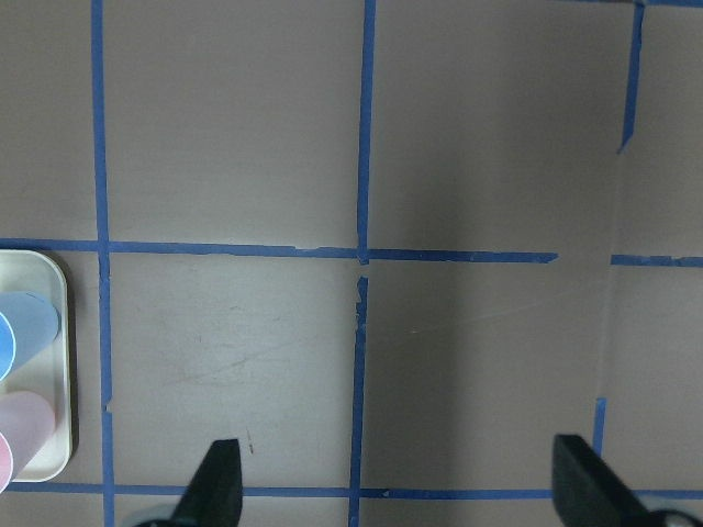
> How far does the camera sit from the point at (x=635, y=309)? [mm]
490 millimeters
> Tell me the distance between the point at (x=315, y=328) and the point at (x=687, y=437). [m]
0.389 meters
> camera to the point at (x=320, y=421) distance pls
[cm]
49.3 centimeters
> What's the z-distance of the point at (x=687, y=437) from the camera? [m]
0.508 meters
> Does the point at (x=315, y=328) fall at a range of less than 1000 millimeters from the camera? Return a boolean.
True
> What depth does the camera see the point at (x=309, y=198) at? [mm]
467 millimeters
